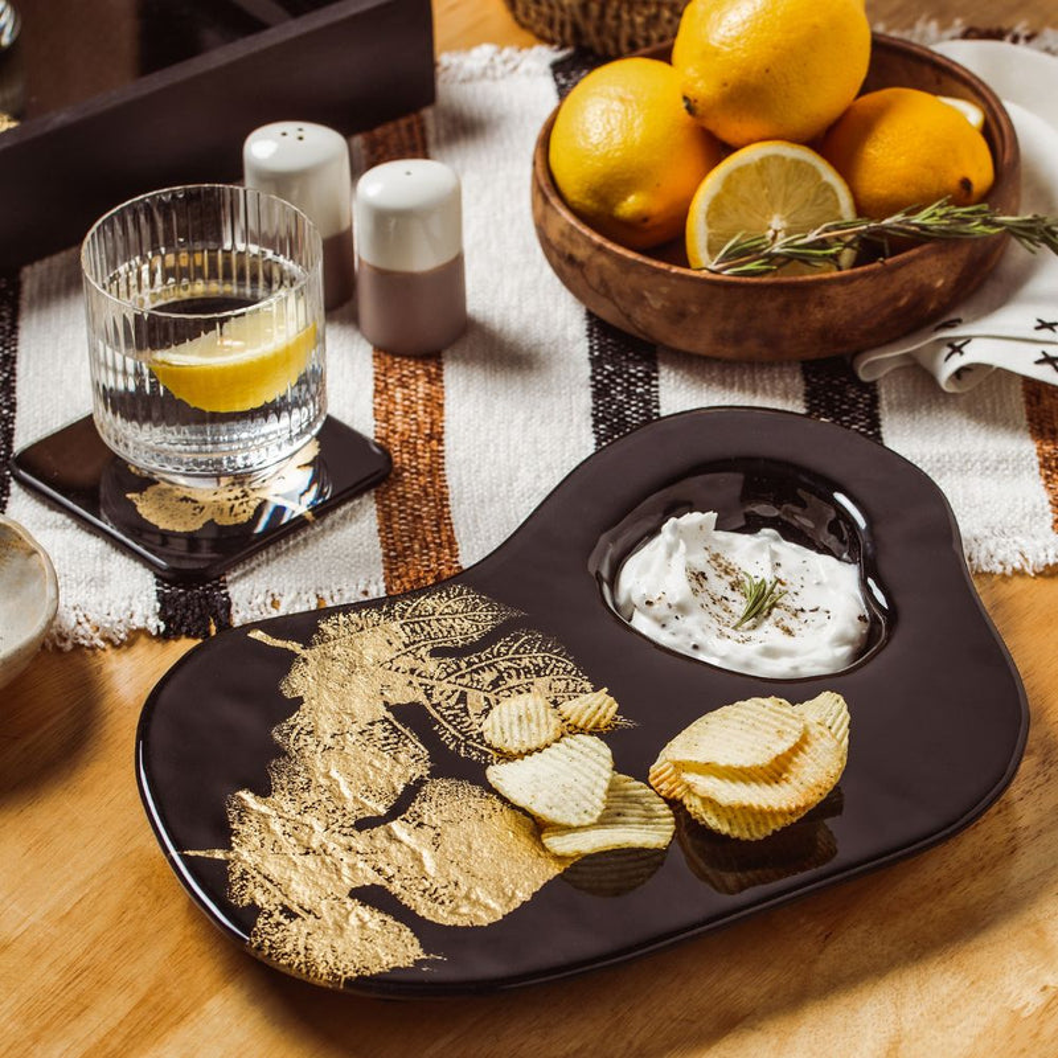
### Not the pixel distance, the real one: how far is the drinking glass at (205,332) from the wooden bowl at (775,296)? In cm, please. A rough figure will do. Answer in JSON.
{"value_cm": 22}

### So how far away from us is the wooden bowl at (775,296) in this picture? In cm, please. A rough figure will do. Answer in JSON.
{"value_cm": 89}

### The black coaster at (196,513) or the spot at pixel (213,165), which one's closer? Answer in JSON.
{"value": "black coaster at (196,513)"}

### Which one's further back, the white salt shaker at (410,257) or the black ceramic platter at (421,667)? Answer in JSON.
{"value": "white salt shaker"}

### Tell me how far into the scene the ridged potato chip at (753,769) sits, measured from the camera. In cm, please. A rough figure will do. Answer in JSON.
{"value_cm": 72}

### Which of the two, the spot at pixel (433,893) or the spot at pixel (192,520), is further from the camera? Answer in JSON.
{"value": "spot at pixel (192,520)"}

### Give me the range from the camera to the drinking glass at (205,332). In cm, please. A rough figure will do. Answer in JSON.
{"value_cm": 81}

